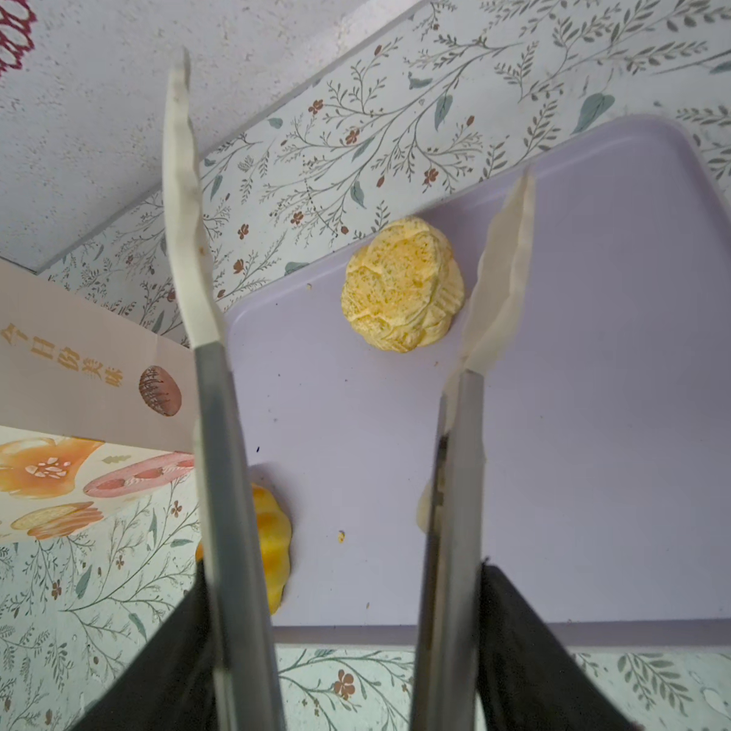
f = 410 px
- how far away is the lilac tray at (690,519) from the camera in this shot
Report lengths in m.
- It's 0.199 m away.
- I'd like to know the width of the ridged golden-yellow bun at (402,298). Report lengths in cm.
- About 7.7 cm, judging by the image.
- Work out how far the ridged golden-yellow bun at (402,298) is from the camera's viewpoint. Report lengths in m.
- That's 0.255 m.
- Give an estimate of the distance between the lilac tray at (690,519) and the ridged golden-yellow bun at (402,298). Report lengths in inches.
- That's roughly 7.1 in.
